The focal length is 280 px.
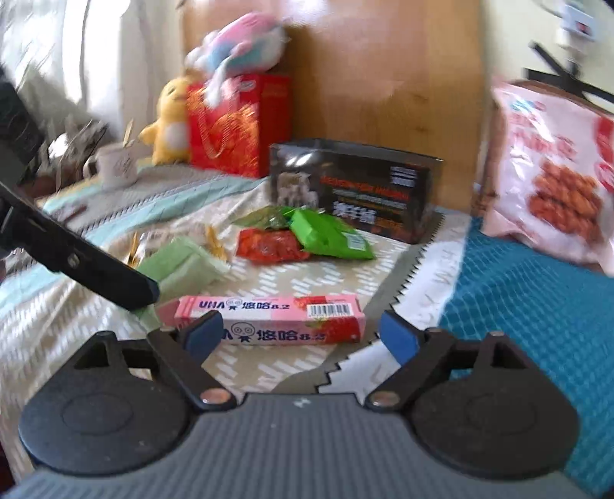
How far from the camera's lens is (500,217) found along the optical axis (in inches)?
11.59

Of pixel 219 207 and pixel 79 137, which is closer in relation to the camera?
pixel 219 207

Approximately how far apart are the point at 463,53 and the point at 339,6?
0.760 ft

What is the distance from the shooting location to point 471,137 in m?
0.37

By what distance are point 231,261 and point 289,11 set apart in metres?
0.51

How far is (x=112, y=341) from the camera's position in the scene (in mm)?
76

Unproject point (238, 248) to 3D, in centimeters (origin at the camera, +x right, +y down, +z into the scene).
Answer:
(-5.8, 0.1, 26.7)

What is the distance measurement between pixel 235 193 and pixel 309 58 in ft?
0.98

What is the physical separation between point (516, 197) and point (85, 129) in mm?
1095

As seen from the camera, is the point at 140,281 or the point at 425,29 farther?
the point at 425,29

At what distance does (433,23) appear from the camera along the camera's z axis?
302mm

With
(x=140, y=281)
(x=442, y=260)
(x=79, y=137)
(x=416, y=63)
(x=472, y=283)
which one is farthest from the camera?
(x=79, y=137)

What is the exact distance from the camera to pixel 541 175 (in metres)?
0.24

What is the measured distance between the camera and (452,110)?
0.36 meters

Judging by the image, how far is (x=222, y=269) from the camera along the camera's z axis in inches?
9.41

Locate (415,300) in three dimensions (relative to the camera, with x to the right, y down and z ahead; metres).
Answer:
(0.086, 0.040, 0.200)

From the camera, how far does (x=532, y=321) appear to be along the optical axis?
16.6 cm

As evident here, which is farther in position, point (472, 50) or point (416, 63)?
point (416, 63)

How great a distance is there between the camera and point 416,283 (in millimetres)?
218

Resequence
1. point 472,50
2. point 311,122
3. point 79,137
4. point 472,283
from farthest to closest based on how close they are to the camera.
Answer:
point 79,137
point 311,122
point 472,50
point 472,283

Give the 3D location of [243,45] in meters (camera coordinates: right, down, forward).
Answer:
(-0.092, -0.327, 0.378)

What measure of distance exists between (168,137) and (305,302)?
1.892 feet

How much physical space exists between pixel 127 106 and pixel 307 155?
73.1 centimetres
